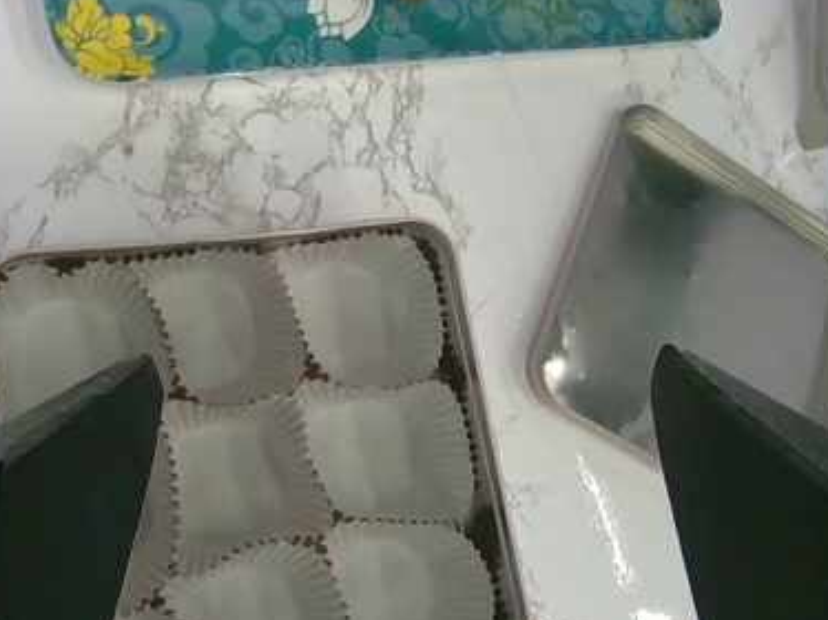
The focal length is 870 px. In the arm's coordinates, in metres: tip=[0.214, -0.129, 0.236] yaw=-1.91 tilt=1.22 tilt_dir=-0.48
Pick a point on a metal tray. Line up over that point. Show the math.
Metal tray: at (691, 255)
Where the gripper would land: (204, 471)
Gap right in the picture ≈ 0.258 m
Gap up in the picture ≈ 0.125 m
Picture right, in the arm's axes = (cos(yaw), sin(yaw)) = (cos(-1.91), sin(-1.91)) = (-0.333, -0.943)
Picture up, in the arm's axes = (-sin(yaw), cos(yaw)) = (0.943, -0.333)
Move = gap right * picture right + gap up * picture up = 0.258 * (-0.333, -0.943) + 0.125 * (0.943, -0.333) = (0.032, -0.285) m
Target = tip + move = (0.214, -0.129) + (0.032, -0.285) = (0.246, -0.414) m
Length of the move = sqrt(0.032^2 + (-0.285)^2) = 0.287 m
Already lined up (within 0.02 m)? 0.287 >= 0.02, so no
